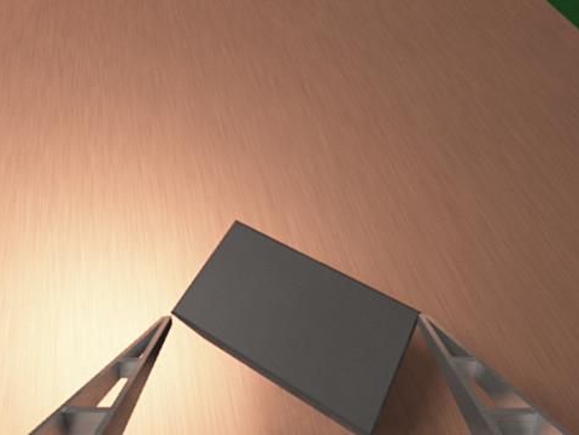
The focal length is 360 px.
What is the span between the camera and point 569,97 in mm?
282

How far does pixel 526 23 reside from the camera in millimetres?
327

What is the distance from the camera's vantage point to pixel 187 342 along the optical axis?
20.5cm

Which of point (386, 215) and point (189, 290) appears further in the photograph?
point (386, 215)

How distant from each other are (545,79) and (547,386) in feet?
0.77

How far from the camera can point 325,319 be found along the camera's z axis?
5.91 inches

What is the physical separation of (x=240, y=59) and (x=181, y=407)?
274 mm

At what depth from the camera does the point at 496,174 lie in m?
0.25

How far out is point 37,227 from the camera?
246 millimetres

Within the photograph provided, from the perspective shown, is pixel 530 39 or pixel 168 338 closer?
pixel 168 338

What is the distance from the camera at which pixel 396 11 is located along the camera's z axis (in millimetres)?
345

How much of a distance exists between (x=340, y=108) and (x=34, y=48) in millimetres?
301

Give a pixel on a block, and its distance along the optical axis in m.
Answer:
(300, 325), 0.149 m

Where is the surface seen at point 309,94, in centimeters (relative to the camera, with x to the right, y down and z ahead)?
(1.6, -10.0, 29.6)

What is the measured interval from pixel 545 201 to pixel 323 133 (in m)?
0.15

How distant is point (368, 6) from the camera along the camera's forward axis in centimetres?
35.0

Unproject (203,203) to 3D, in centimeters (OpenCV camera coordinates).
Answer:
(-6.0, -1.0, 25.0)
